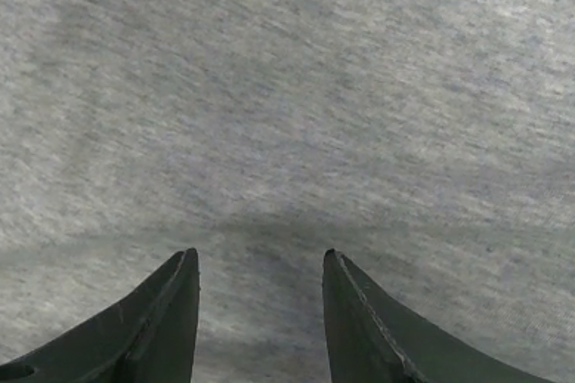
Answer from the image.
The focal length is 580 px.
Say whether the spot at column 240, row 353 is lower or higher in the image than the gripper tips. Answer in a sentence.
The spot at column 240, row 353 is lower in the image.
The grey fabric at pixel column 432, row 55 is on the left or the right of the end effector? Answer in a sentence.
To line up with the grey fabric at pixel column 432, row 55, the gripper must shift right.
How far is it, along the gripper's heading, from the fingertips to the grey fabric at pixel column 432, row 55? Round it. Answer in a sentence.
Ignoring sideways offset, the grey fabric at pixel column 432, row 55 is ahead of the fingertips along the approach axis by 4 cm.
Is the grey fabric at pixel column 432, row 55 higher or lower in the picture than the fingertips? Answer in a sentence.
In the picture, the grey fabric at pixel column 432, row 55 appears higher than the fingertips.
